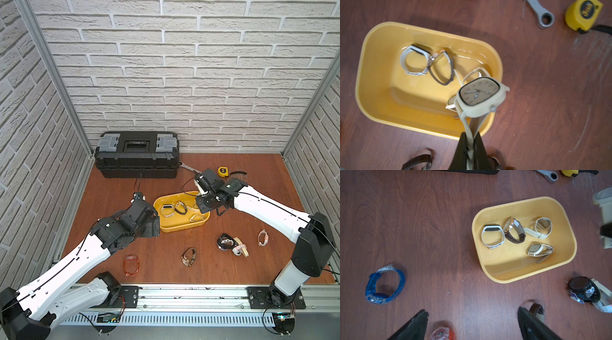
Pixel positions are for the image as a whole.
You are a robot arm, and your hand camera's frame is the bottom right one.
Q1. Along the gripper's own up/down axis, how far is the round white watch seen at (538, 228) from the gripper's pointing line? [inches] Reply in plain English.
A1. That's 1.1 inches up, gripper frame.

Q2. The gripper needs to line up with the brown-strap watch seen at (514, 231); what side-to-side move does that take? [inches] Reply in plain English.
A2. It's 4.8 inches right.

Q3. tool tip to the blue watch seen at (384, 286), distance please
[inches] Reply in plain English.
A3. The gap is 10.1 inches.

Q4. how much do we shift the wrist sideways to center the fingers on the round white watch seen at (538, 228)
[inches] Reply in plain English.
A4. From here, 7.9 inches right.

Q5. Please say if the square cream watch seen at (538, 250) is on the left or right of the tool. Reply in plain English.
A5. The square cream watch seen at (538, 250)? right.

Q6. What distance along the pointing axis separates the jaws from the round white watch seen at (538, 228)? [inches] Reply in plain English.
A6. Approximately 9.3 inches.

